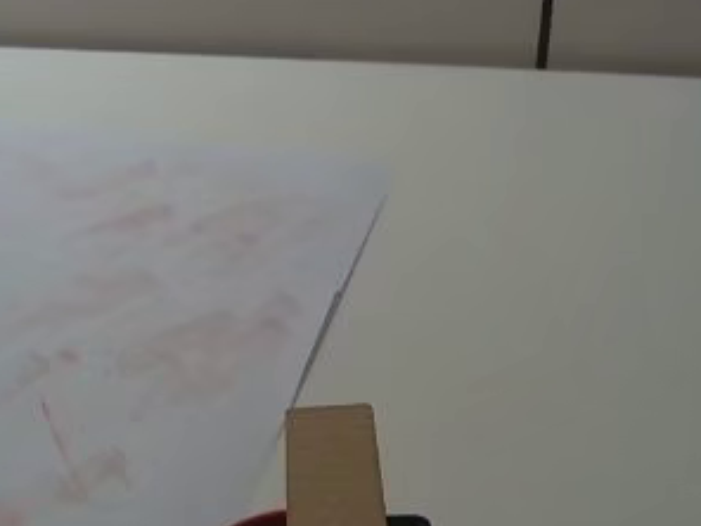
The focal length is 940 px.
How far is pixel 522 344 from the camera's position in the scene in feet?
0.895

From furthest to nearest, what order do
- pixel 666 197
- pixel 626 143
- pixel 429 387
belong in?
pixel 626 143 → pixel 666 197 → pixel 429 387

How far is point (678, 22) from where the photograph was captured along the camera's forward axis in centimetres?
40.5

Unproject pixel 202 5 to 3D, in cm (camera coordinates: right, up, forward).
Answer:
(-6.8, 11.8, 43.2)

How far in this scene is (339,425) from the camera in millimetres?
175

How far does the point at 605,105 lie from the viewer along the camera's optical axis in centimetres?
39.2

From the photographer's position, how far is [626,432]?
0.803 ft

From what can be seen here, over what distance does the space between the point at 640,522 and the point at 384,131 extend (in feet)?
0.659

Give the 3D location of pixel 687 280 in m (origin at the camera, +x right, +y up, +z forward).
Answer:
(0.106, -0.006, 0.297)

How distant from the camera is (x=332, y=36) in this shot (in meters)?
0.431

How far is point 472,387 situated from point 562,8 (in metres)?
0.214

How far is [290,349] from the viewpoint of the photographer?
10.74 inches

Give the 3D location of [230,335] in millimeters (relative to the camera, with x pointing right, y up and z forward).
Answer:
(-36, -22, 278)

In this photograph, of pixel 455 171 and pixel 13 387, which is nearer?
pixel 13 387

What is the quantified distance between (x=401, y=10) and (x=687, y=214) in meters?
0.162

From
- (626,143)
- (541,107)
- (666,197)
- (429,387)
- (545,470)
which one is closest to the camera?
(545,470)

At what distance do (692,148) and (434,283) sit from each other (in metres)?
0.132

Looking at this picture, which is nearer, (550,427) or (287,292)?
(550,427)

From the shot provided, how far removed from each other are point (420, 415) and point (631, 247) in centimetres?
10.6

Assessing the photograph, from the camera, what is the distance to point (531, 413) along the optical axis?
25.0cm

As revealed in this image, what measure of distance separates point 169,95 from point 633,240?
205 mm

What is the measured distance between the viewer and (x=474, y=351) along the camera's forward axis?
271 millimetres

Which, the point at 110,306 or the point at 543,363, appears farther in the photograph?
the point at 110,306
